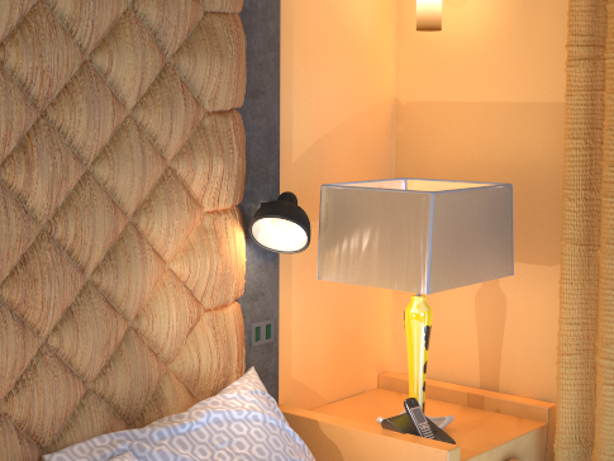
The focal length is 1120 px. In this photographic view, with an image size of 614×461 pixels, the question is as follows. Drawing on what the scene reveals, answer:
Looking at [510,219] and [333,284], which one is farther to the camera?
[333,284]

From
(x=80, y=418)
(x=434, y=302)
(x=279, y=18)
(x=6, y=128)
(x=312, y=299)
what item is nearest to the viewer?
(x=6, y=128)

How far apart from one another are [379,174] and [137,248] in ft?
4.16

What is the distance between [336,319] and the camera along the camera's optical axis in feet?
13.0

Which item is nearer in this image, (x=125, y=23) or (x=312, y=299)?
(x=125, y=23)

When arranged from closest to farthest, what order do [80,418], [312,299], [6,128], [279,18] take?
[6,128] → [80,418] → [279,18] → [312,299]

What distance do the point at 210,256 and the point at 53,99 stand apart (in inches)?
27.7

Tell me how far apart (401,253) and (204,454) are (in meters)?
0.81

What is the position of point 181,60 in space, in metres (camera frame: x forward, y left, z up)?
(3.18, 0.36, 0.49)

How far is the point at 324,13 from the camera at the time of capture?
12.4ft

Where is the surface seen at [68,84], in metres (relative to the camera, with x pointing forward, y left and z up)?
(2.89, 0.62, 0.38)

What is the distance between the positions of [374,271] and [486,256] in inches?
14.9

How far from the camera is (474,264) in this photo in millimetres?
3438

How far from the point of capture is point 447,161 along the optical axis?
13.1 ft

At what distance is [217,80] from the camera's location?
3.26 metres

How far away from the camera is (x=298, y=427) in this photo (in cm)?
362

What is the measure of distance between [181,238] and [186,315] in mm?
225

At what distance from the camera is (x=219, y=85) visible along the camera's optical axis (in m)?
3.27

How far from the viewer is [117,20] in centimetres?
300

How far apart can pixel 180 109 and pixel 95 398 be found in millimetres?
828

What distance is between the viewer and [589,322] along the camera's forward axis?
11.6 ft

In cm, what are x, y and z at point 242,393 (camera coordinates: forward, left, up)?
(329, 19, -47)

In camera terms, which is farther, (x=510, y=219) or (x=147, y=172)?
(x=510, y=219)
